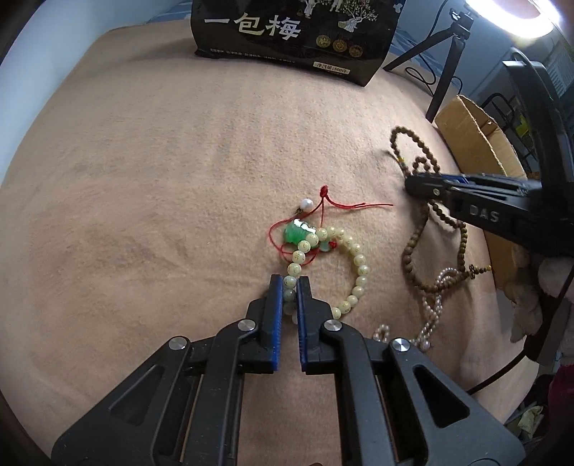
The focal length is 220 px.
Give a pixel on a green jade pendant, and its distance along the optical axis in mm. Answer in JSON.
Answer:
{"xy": [297, 231], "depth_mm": 137}

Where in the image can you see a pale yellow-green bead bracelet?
[353, 267]

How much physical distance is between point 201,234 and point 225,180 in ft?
0.133

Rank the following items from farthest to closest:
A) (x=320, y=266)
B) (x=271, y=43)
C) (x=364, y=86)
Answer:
(x=364, y=86) → (x=271, y=43) → (x=320, y=266)

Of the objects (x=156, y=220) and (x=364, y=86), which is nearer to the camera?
(x=156, y=220)

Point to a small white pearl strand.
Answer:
(435, 303)

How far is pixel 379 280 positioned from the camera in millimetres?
140

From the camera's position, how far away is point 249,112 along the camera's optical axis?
0.172 metres

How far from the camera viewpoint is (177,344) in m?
0.063

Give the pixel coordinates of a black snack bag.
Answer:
(294, 32)

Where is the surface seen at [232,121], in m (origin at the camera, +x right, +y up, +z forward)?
(-0.046, 0.087, 0.165)

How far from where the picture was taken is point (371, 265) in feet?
0.470

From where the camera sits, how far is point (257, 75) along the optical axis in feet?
0.647

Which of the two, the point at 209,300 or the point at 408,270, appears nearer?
the point at 209,300

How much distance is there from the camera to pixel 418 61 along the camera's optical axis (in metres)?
0.427

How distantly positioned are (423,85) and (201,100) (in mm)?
409

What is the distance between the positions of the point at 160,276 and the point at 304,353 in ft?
0.308

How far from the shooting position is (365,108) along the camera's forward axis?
0.212 metres

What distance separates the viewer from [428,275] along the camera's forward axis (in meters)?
0.150

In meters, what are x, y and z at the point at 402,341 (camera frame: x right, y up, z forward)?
(0.042, -0.042, 0.066)

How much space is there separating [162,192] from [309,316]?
12.0 centimetres

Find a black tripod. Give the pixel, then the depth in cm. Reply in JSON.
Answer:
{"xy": [445, 68], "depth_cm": 19.7}
